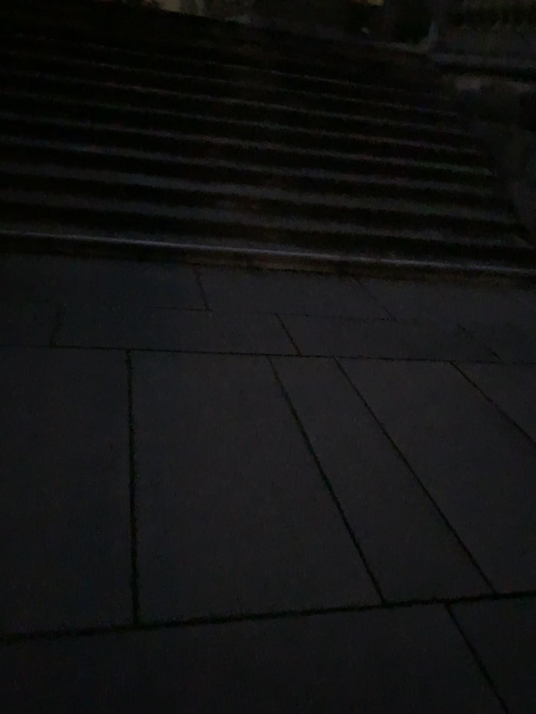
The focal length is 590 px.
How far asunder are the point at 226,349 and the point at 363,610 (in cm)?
180

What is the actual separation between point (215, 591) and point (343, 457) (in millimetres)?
939

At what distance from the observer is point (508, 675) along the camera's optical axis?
65.6 inches

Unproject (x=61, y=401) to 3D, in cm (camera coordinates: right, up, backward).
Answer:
(-89, -23, -256)

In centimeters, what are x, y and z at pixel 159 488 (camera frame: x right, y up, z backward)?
(-39, -51, -215)

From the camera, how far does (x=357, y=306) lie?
431cm

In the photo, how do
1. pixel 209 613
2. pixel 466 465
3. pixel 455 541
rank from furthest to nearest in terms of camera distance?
pixel 466 465, pixel 455 541, pixel 209 613

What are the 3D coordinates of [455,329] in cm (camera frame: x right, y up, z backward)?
(133, 14, -417)

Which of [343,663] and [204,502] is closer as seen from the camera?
[343,663]

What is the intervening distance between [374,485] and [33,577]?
4.24 ft

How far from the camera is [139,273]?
13.7 ft

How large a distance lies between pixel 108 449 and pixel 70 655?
0.90 meters

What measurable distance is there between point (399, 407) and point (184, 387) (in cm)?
109

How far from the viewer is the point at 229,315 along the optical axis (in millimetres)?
3766

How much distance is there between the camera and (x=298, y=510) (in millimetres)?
2162

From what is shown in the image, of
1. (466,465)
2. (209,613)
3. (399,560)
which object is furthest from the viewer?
(466,465)

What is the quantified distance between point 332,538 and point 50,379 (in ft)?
4.88

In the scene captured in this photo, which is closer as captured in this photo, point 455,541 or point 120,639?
point 120,639

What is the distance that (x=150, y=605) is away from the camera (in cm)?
168

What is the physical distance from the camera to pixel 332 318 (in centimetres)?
402

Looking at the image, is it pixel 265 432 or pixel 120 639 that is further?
pixel 265 432

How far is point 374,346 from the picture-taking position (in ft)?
12.1

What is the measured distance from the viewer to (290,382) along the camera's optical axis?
306 cm
